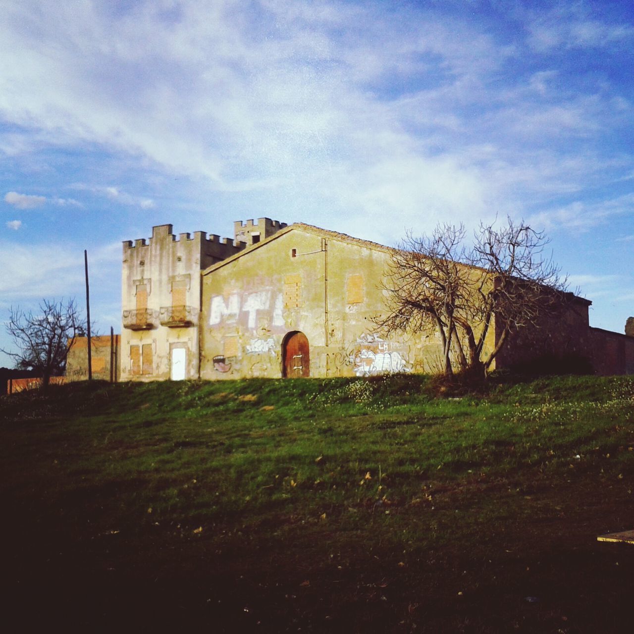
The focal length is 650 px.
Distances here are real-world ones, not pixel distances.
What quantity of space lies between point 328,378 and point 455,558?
1965 cm

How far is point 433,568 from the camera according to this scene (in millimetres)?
6898

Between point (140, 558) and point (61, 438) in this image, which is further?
point (61, 438)

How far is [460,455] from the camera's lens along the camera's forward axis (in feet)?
41.4

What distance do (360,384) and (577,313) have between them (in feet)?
41.4

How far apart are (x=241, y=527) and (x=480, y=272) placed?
674 inches

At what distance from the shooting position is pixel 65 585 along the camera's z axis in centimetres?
700

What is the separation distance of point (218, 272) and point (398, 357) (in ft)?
39.8

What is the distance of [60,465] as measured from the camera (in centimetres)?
1405

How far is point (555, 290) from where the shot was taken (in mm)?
23234

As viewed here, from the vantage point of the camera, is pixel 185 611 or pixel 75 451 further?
pixel 75 451

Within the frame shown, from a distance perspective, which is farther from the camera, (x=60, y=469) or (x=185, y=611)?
(x=60, y=469)

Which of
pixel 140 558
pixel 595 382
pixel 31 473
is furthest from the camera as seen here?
pixel 595 382

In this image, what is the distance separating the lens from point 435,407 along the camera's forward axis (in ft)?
62.4

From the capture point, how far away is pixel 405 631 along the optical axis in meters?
5.41

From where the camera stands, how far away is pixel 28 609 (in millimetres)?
6211

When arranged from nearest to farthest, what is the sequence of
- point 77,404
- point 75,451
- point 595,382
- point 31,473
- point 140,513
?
1. point 140,513
2. point 31,473
3. point 75,451
4. point 595,382
5. point 77,404

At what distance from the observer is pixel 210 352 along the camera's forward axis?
33.9 metres

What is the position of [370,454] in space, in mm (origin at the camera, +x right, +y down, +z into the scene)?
(1077, 2765, 12945)

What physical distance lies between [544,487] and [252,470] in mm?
5199

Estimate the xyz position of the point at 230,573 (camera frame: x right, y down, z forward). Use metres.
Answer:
(-0.96, 2.85, 7.18)

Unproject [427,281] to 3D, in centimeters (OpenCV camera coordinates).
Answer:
(394, -128, 2311)

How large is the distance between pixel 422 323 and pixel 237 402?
7.77 metres
